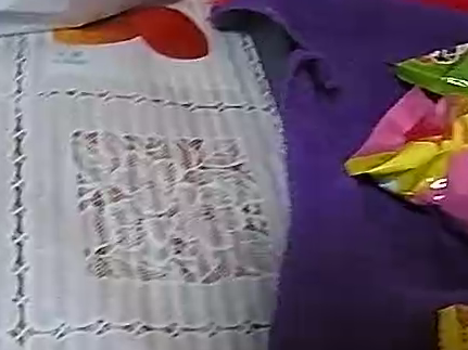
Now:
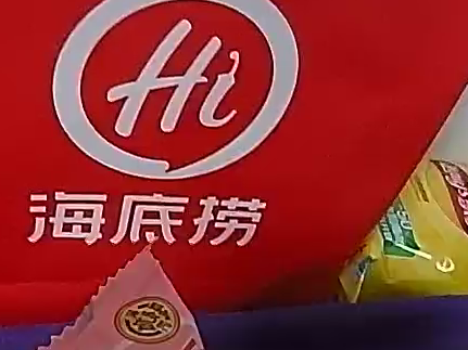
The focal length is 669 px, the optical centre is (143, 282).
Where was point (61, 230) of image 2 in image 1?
out of view
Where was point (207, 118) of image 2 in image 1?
out of view
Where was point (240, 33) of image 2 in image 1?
out of view
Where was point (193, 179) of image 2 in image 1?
out of view
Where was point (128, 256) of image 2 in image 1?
out of view
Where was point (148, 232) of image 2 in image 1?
out of view
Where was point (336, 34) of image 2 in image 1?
out of view
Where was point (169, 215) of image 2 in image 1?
out of view
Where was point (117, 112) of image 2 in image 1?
out of view
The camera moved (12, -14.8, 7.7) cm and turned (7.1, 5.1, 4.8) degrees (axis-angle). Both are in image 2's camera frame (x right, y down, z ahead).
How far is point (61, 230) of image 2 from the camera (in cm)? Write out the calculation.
Match in image 1: out of view, so can't triangulate
Depth ~ 26.1 cm
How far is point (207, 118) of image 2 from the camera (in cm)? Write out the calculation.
Match in image 1: out of view, so can't triangulate
Depth ~ 22.8 cm
